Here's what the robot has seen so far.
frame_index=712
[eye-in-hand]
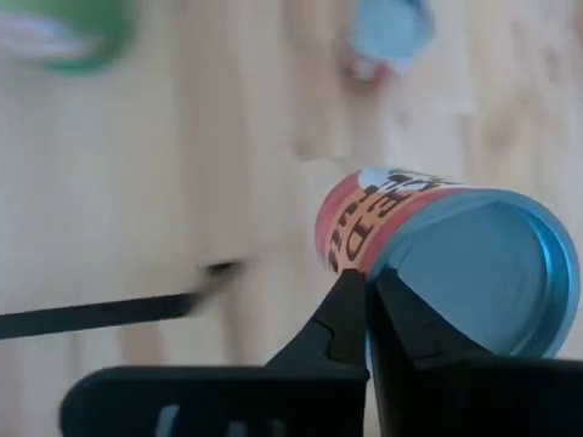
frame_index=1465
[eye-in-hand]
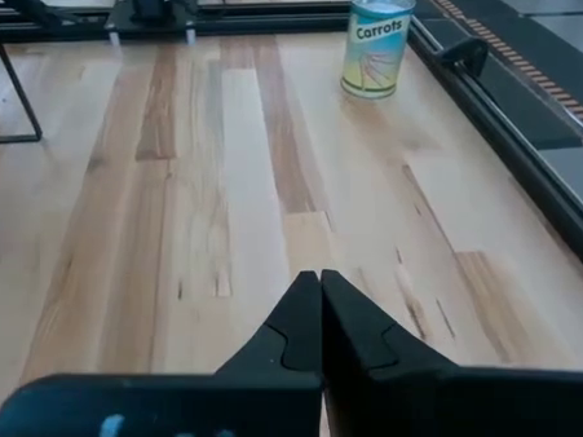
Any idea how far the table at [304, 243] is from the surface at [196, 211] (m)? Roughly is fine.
about 0.10 metres
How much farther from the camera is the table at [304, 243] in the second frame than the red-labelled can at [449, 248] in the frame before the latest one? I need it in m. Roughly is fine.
0.21 metres
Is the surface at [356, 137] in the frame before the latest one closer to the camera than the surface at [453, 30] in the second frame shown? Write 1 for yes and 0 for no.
1
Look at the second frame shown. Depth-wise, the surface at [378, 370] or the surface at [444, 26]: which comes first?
the surface at [378, 370]
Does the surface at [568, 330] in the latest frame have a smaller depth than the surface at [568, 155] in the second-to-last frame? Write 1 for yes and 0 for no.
1
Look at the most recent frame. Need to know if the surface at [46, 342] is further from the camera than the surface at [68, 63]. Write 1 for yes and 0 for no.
0
